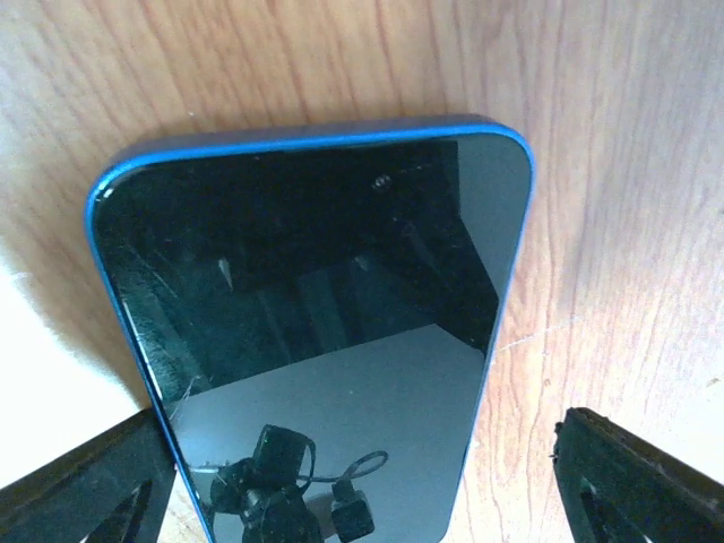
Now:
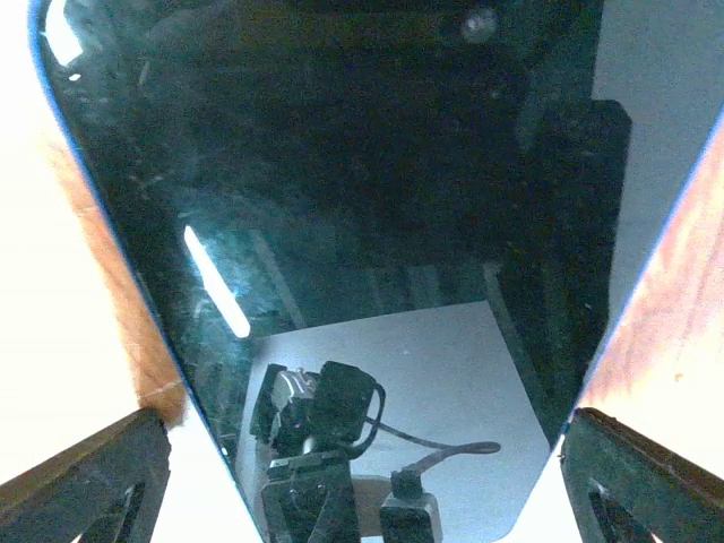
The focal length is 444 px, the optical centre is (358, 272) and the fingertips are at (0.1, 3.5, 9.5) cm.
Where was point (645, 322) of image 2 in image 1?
[517, 346]
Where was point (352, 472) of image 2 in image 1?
[305, 500]
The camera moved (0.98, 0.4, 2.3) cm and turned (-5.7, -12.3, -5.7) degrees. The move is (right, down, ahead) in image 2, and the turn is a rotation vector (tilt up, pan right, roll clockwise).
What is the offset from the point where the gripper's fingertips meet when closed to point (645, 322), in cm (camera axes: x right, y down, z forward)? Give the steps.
Same point in image 1: (517, 346)
Lens distortion: small
Corrected for the turn = (517, 346) rotated by (5.7, 12.3, 5.7) degrees = (625, 328)
Shift in x = 625 - 645 = -20 px
Pixels from centre = 625 - 358 = 267 px
Depth = (focal length * move right - pixels from centre * move ahead) / shift = (444 * 0.98 - 267 * 2.3) / (-20) = (435.12 - 614.1) / (-20) = -178.98 / (-20) = 8.9 cm
Right of the camera = (x - centre x) * depth / focal length = (645 - 358) * 8.9 / 444 = 5.8 cm
Down from the camera = (y - centre y) * depth / focal length = (322 - 272) * 8.9 / 444 = 1.0 cm
Offset = (right, down, depth) - fingertips = (5.8, 1.0, 8.9) - (0.1, 3.5, 9.5) = (5.7, -2.5, -0.6) cm
If I closed now, would that point be between the fingertips? no
